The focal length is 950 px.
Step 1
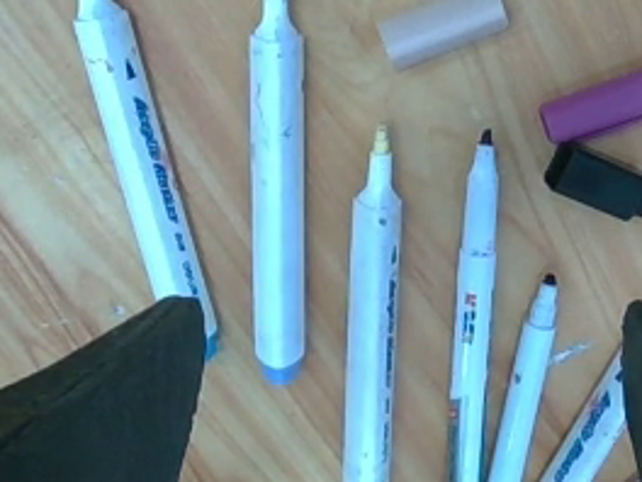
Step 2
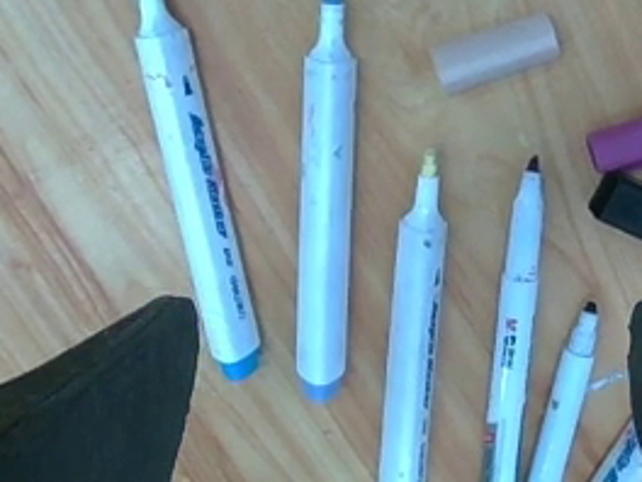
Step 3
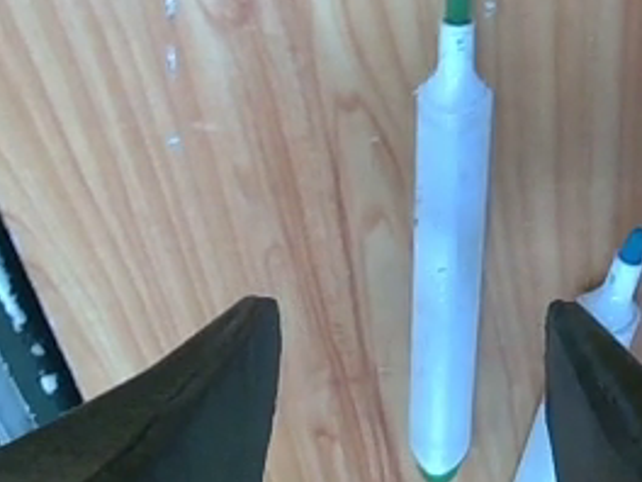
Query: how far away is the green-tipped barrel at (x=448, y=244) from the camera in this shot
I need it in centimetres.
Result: Approximately 17.2 centimeters.
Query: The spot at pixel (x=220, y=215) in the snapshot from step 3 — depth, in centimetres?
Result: Around 18.7 centimeters.
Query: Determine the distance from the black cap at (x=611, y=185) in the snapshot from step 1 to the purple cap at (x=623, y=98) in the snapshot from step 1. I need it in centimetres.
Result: My estimate is 2.3 centimeters.
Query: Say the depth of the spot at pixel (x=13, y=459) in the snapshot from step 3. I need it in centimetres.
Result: Depth: 9.1 centimeters.
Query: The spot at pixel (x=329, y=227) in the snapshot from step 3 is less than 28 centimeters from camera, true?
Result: Yep
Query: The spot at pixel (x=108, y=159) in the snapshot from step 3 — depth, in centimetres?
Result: Close to 18.4 centimeters.
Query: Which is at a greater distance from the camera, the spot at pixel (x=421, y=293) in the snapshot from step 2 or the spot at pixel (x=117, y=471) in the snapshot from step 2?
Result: The spot at pixel (x=421, y=293) in the snapshot from step 2 is further away.
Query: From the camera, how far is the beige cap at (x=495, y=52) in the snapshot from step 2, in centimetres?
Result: Roughly 22.5 centimeters.
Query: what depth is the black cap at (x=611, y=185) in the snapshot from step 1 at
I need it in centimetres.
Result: Maybe 23.6 centimeters.
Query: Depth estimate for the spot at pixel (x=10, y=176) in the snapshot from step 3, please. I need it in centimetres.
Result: Close to 19.1 centimeters.
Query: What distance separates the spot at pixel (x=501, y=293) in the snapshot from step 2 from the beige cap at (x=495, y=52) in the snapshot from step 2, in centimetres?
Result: About 6.5 centimeters apart.
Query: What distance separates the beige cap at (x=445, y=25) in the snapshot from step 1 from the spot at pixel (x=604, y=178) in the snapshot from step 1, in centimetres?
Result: ~5.7 centimeters
